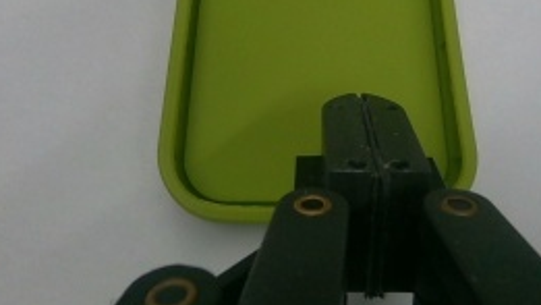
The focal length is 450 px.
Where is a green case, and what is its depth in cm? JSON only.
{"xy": [318, 17], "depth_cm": 13.3}
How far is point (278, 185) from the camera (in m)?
0.12
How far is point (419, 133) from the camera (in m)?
0.12
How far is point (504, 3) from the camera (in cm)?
13.9
